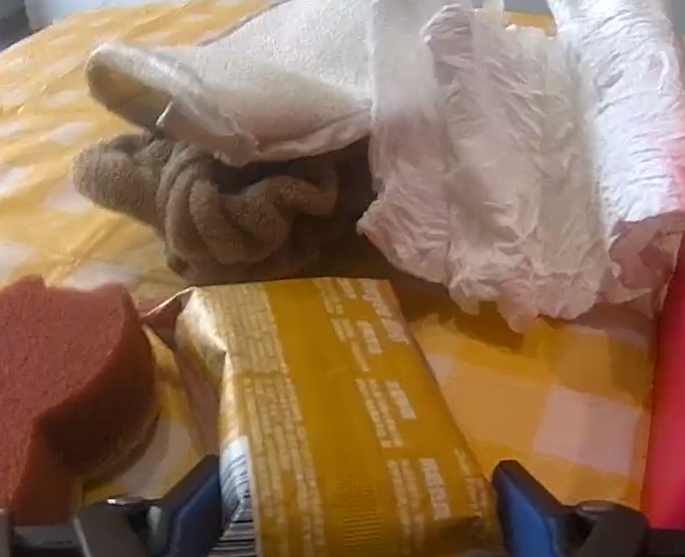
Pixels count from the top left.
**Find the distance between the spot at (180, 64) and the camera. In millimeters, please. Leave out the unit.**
201

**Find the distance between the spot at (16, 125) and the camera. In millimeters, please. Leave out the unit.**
401

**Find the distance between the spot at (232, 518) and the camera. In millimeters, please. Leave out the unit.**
111

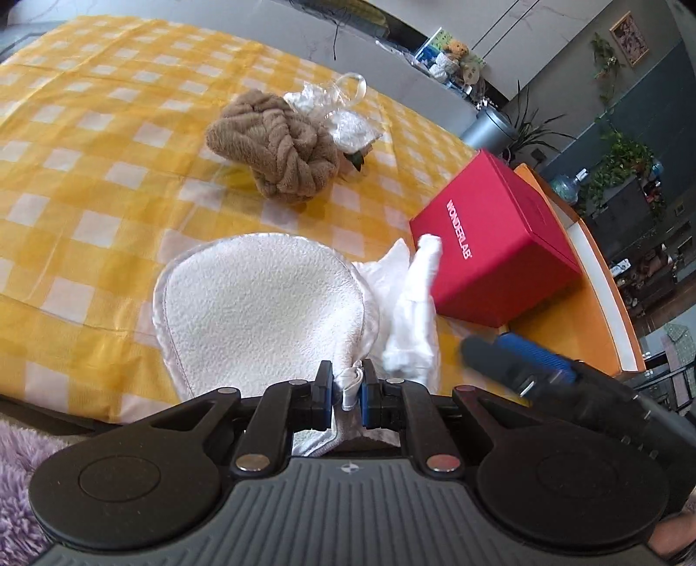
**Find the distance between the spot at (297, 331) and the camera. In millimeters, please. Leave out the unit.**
167

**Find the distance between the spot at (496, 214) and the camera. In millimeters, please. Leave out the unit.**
242

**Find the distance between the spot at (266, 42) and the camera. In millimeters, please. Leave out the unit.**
1234

